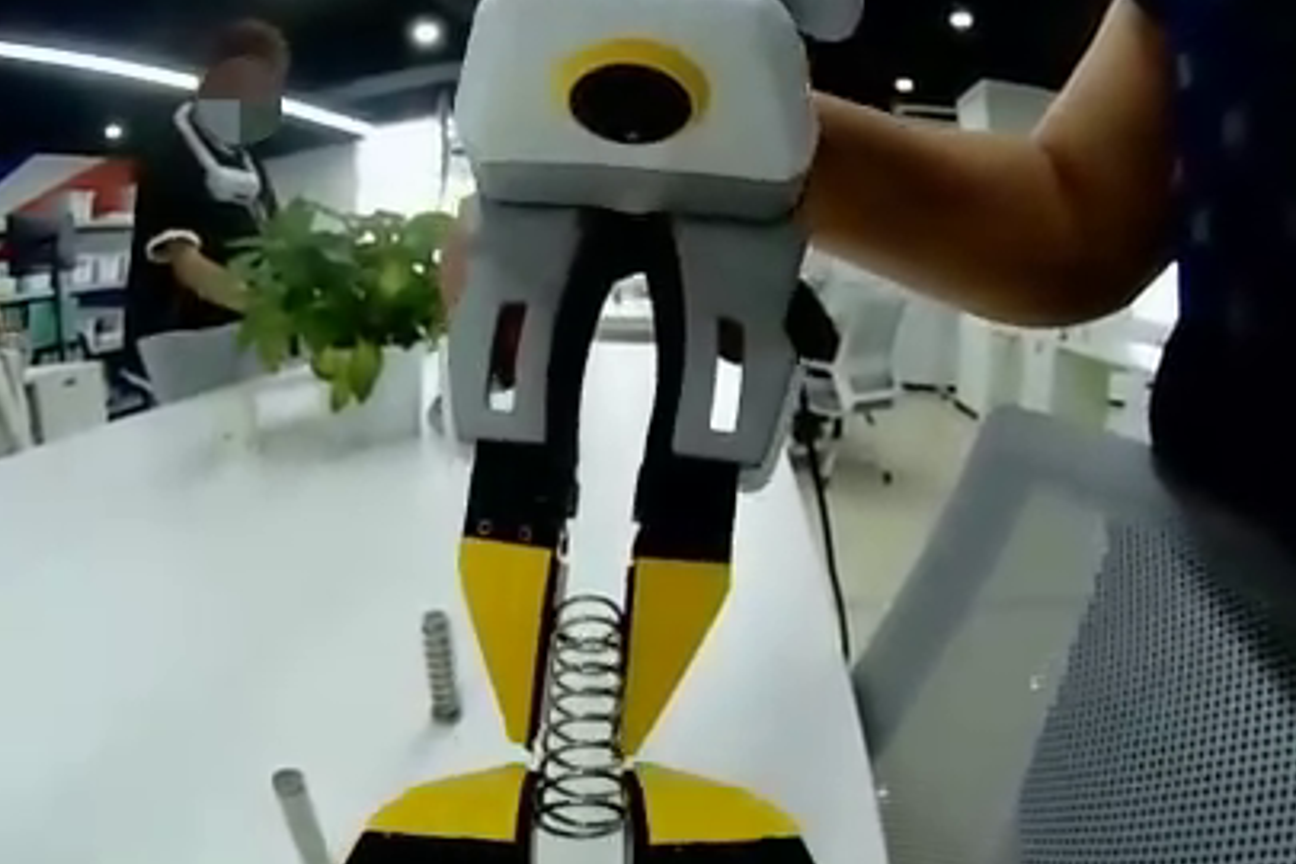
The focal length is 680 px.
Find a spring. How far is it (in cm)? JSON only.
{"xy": [584, 705], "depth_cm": 14.3}
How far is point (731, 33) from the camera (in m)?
0.098
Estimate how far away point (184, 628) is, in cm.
37.9
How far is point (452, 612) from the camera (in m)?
0.421
